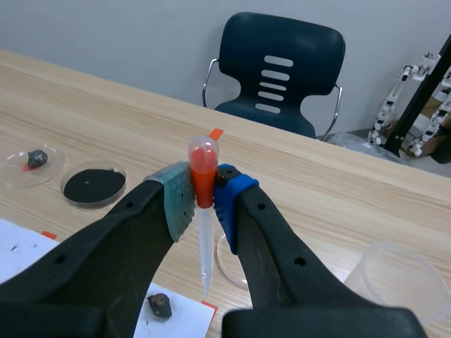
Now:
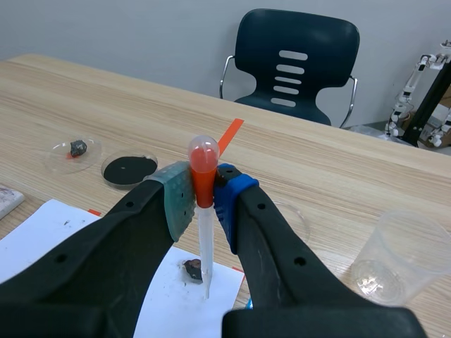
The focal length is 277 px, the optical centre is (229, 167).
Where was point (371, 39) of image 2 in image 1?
[356, 47]
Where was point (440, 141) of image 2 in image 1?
[420, 150]
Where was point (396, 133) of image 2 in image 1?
[378, 141]
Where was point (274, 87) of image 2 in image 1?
[259, 93]
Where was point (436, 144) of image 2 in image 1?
[416, 154]
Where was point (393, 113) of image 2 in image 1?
[376, 122]
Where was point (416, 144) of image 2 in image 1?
[398, 153]
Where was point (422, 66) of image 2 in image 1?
[405, 76]
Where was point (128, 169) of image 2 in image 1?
[93, 184]
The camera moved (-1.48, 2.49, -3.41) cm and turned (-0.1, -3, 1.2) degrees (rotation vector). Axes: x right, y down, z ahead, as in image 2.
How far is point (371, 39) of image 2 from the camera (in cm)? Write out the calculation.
Same point in image 1: (356, 47)
Lens distortion: small
With the camera's turn undone = (356, 47) rotated by (0.1, 3, -1.2) degrees = (371, 40)
Disparity in y = 40 − 39 = 1 px, too small to triangulate
Estimated depth ≈ 138.7 cm
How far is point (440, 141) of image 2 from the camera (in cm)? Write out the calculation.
Same point in image 1: (420, 150)
Lens distortion: small
With the camera's turn undone = (420, 150) rotated by (0.1, 3, -1.2) degrees = (442, 145)
Disparity in y = 145 − 141 = 4 px, too small to triangulate
Estimated depth ≈ 162.2 cm
